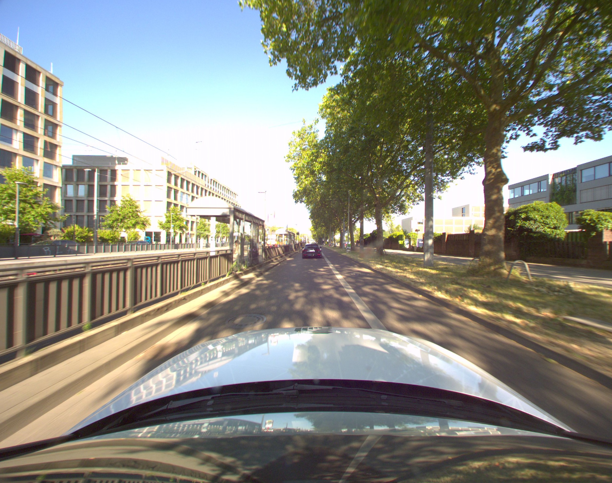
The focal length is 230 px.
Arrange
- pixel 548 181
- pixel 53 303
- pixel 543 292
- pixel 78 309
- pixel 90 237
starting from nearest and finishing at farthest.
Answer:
1. pixel 53 303
2. pixel 78 309
3. pixel 543 292
4. pixel 90 237
5. pixel 548 181

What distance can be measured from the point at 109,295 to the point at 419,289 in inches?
275

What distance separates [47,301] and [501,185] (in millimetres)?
11753

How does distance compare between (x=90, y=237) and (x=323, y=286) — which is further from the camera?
(x=90, y=237)

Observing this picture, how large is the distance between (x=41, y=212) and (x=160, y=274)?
29.9 metres

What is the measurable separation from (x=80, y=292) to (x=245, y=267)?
7170mm

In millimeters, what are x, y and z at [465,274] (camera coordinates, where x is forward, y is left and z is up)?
(8728, -5935, -1284)

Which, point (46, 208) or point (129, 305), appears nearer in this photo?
point (129, 305)

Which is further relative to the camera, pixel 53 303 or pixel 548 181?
pixel 548 181

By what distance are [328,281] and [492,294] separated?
16.4ft

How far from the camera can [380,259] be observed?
17.3 meters

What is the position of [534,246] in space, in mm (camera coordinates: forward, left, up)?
(15520, -15168, -420)

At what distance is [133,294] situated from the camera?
3952 millimetres

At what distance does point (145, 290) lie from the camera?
167 inches

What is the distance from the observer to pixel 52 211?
76.4 feet

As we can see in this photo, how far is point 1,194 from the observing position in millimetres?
21925

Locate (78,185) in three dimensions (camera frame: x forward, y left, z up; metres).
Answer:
(55.63, 56.26, 13.14)

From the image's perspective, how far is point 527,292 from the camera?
6144mm

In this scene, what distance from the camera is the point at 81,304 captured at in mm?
3128

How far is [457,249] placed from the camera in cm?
2416

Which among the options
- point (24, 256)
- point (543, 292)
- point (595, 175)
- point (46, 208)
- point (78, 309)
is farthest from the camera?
point (595, 175)

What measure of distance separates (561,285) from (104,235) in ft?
177

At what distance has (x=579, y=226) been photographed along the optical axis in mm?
12940
